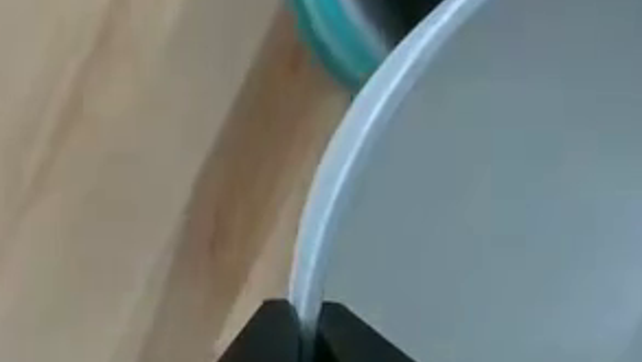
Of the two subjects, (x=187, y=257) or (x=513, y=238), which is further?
(x=187, y=257)

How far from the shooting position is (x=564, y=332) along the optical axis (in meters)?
0.152

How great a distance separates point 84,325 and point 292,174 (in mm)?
125

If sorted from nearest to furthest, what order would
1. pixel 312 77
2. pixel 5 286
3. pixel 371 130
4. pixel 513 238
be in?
pixel 371 130, pixel 513 238, pixel 5 286, pixel 312 77

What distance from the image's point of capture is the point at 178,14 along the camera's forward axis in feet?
1.112

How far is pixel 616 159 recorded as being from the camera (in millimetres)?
146

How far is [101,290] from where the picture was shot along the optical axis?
12.95 inches

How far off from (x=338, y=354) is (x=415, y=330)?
0.051m

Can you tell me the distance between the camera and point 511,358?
147 millimetres

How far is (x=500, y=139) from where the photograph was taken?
132mm

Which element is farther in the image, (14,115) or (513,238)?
(14,115)

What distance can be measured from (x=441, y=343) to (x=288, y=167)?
0.221 metres

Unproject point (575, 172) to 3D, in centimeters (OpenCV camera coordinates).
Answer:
(4.9, -0.1, 14.3)

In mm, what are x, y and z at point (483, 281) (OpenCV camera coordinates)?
(31, 20, 140)

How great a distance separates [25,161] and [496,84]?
0.257 metres

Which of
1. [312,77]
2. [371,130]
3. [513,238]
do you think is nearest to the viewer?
[371,130]

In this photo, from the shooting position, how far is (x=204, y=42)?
342 millimetres

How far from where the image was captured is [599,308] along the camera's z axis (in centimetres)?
15.4

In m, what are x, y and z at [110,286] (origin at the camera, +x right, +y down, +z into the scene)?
(-0.101, 0.050, 0.330)

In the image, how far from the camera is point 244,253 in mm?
347

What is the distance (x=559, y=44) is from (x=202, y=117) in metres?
0.236

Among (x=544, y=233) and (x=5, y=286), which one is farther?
(x=5, y=286)
